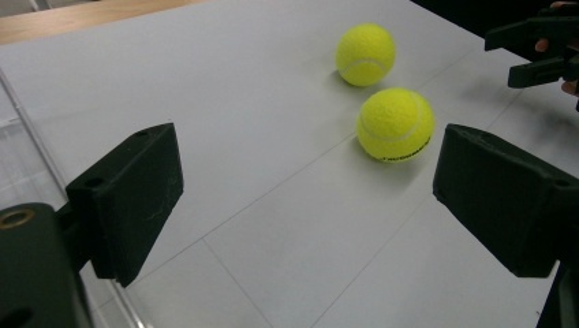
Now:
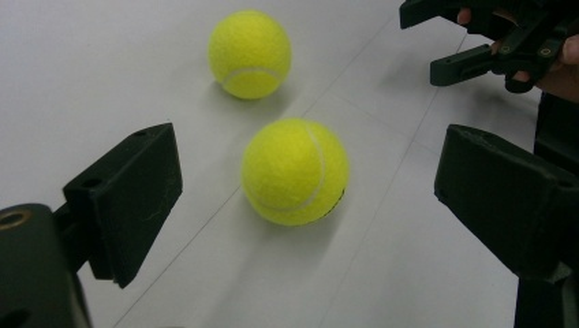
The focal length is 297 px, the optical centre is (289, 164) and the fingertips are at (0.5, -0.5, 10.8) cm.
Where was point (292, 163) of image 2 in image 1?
[400, 108]
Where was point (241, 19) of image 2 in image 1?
[367, 27]
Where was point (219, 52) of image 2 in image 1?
[347, 47]
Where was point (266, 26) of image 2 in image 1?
[384, 34]
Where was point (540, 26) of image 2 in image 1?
out of view
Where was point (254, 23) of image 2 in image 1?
[376, 31]
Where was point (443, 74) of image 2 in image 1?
[519, 78]
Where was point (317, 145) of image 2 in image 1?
[417, 101]
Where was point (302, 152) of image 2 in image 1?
[407, 102]
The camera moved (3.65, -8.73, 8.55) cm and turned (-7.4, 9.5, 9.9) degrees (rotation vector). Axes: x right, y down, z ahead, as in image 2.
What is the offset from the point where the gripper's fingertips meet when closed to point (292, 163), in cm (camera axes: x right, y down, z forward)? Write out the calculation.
Match in image 1: (400, 108)
Lens distortion: small
With the camera's turn undone = (400, 108) rotated by (7.4, -9.5, -9.9) degrees = (336, 56)
Disparity in y = 56 − 163 = -107 px
Pixels from centre = 56 − 164 = -108 px
Depth = (focal length × move down − pixels from centre × move ahead) ÷ disparity = (297 × (-8.73) − (-108) × 8.55) ÷ (-107) = (-2592.81 − (-923.4)) ÷ (-107) = -1669.41 ÷ (-107) = 15.6 cm
Right of the camera = (x − centre x) × depth ÷ focal length = (292 − 289) × 15.6 ÷ 297 = 0.2 cm
Down from the camera = (y − centre y) × depth ÷ focal length = (163 − 164) × 15.6 ÷ 297 = -0.1 cm
From the fingertips = (right, down, depth) − fingertips = (0.2, -0.1, 15.6) − (0.5, -0.5, 10.8) = (-0.3, 0.4, 4.8) cm
If I closed now, would that point be between the fingertips? no
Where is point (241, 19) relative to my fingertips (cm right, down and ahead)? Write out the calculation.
Match in image 1: (367, 27)
Lens distortion: small
With the camera's turn undone = (367, 27) rotated by (7.4, -9.5, -9.9) degrees = (291, -27)
Disparity in x = 291 − 241 = 50 px
Pixels from centre = 291 − 289 = 2 px
Depth = (focal length × move right − pixels from centre × move ahead) ÷ disparity = (297 × 3.65 − 2 × 8.55) ÷ 50 = (1084.05 − 17.1) ÷ 50 = 1066.95 ÷ 50 = 21.3 cm
Right of the camera = (x − centre x) × depth ÷ focal length = (241 − 289) × 21.3 ÷ 297 = -3.4 cm
Down from the camera = (y − centre y) × depth ÷ focal length = (19 − 164) × 21.3 ÷ 297 = -10.4 cm
From the fingertips = (right, down, depth) − fingertips = (-3.4, -10.4, 21.3) − (0.5, -0.5, 10.8) = (-3.9, -9.9, 10.5) cm
If I closed now, would that point be between the fingertips? no
